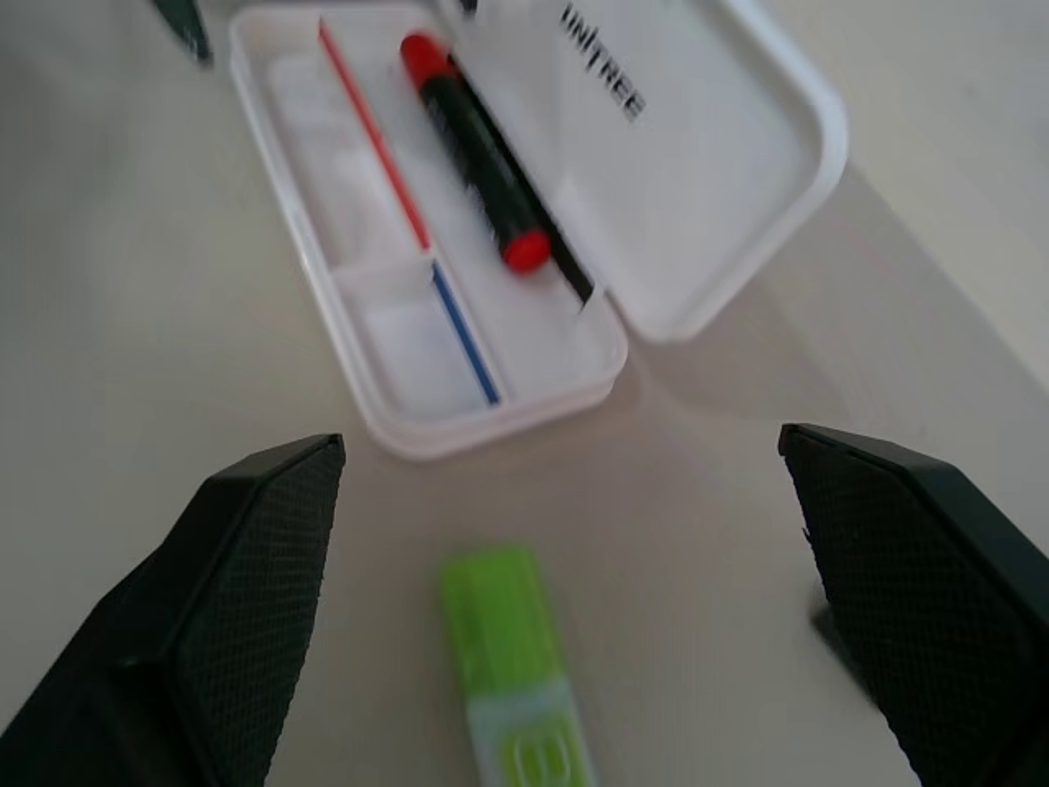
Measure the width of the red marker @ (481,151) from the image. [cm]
1.7
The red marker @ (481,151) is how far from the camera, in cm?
24.2
